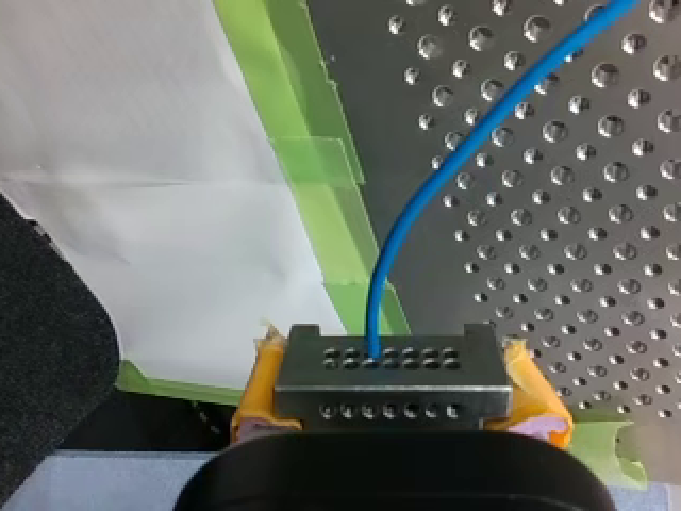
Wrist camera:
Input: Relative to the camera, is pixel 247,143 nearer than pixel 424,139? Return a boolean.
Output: false
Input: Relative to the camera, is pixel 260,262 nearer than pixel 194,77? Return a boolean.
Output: false
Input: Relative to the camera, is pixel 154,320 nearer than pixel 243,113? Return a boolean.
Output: false
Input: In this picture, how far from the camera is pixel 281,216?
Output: Approximately 33.9 cm.
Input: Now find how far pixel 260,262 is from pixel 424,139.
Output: About 14.5 cm.
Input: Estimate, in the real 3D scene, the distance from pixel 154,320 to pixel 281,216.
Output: About 20.3 cm apart.
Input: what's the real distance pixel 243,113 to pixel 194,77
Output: Roughly 2.7 cm in a straight line.
